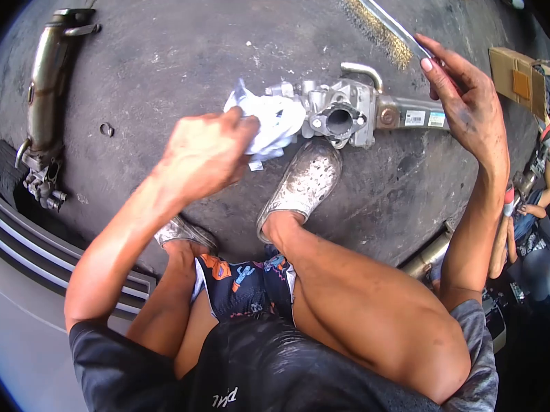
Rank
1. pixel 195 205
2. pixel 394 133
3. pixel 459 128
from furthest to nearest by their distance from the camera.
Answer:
pixel 195 205 > pixel 394 133 > pixel 459 128

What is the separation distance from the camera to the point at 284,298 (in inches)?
12.86

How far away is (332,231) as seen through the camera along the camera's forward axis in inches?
23.80

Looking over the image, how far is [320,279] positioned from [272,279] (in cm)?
14.5

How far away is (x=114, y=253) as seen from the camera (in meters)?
0.177

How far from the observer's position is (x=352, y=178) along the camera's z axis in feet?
1.580

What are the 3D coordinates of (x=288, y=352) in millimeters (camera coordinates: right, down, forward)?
(13, 137, 163)

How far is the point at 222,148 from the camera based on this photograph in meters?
0.195

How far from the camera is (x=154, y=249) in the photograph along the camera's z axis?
0.600 m

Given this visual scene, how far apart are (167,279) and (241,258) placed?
0.305 m

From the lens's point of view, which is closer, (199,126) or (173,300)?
(199,126)

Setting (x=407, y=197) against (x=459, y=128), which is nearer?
(x=459, y=128)

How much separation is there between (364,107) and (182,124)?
0.242 m

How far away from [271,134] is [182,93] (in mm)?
220

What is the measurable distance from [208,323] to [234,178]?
9.63 inches

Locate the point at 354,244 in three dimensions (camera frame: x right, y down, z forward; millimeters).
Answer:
(265, 127, 663)

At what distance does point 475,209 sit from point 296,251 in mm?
294

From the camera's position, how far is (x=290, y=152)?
17.01 inches

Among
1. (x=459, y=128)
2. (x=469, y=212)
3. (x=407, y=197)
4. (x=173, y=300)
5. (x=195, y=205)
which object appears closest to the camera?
(x=459, y=128)

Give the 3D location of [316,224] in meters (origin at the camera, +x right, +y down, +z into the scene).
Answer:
(0.116, 0.052, 0.579)

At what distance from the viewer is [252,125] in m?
0.220

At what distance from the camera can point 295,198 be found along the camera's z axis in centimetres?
41.3

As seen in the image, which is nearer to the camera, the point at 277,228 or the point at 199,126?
the point at 199,126
